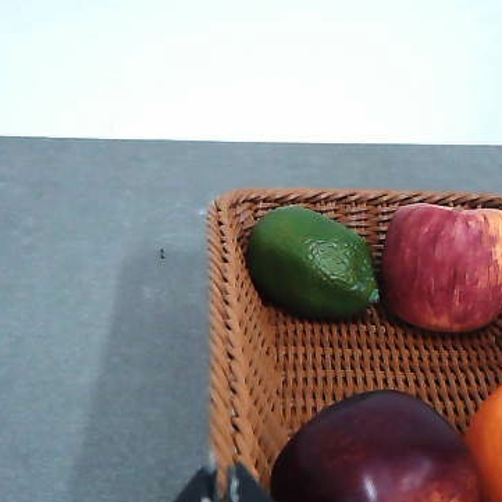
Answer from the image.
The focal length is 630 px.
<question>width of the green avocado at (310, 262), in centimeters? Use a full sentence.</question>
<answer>Side to side, the width of the green avocado at (310, 262) is about 5.7 cm.</answer>
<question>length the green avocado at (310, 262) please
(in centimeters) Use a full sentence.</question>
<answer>Physically, the green avocado at (310, 262) is about 8.2 cm in length.</answer>
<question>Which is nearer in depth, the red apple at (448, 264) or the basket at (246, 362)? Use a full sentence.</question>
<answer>Of the red apple at (448, 264) and the basket at (246, 362), the lower depth value goes to the basket.</answer>
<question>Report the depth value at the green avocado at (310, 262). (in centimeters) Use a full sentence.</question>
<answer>The camera is separated from the green avocado at (310, 262) by 34.5 cm.</answer>
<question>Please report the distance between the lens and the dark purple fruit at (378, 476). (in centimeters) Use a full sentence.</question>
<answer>From the viewpoint of this photo, the dark purple fruit at (378, 476) is 19.5 cm away.</answer>
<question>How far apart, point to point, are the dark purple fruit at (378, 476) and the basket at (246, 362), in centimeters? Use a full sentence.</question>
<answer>The dark purple fruit at (378, 476) and the basket at (246, 362) sit about 7.8 cm from each other.</answer>
